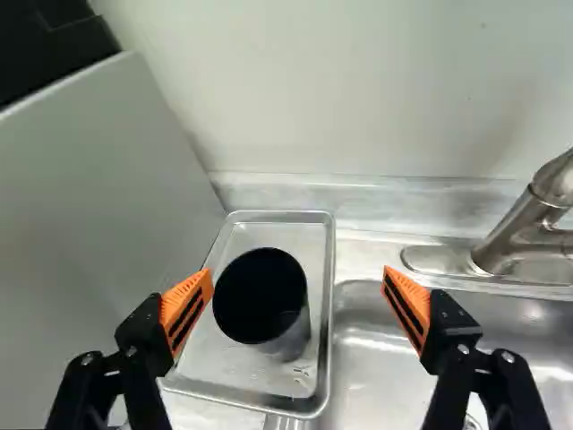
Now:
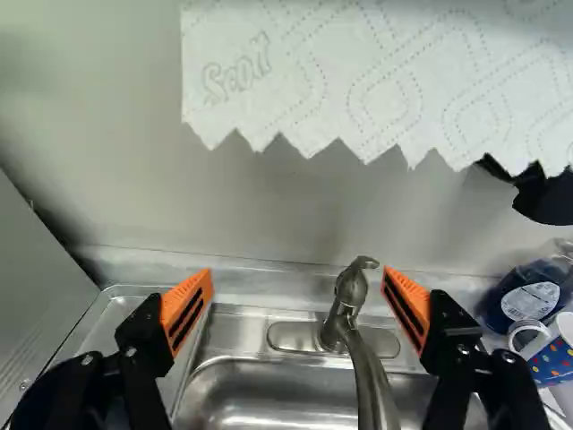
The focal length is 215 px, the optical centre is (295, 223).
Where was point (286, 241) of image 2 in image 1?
[435, 147]
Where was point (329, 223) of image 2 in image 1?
[507, 112]
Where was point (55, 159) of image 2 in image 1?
[191, 64]
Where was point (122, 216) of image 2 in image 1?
[250, 132]
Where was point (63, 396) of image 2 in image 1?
on the gripper
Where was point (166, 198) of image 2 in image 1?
[300, 100]
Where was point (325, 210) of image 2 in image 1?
[509, 92]
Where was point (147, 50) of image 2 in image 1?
out of view
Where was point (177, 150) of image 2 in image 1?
[330, 21]
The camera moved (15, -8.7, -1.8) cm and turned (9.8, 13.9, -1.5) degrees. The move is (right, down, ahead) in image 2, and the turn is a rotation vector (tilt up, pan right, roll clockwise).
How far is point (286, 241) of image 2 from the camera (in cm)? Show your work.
Match in image 1: (435, 147)
Lens distortion: small
Corrected for the turn = (435, 147) rotated by (-9.8, -13.9, 1.5) degrees = (367, 195)
Disparity in x = 367 - 286 = 81 px
Pixels from centre = 367 - 295 = 72 px
Depth = (focal length · move right - pixels from centre · move ahead) / disparity = (215 · 15 - 72 · (-1.8)) / 81 = (3225 - (-129.6)) / 81 = 3354.6 / 81 = 41.4 cm
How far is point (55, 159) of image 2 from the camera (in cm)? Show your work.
Match in image 1: (191, 64)
Lens distortion: too large to triangulate
Estimated depth ≈ 32.3 cm
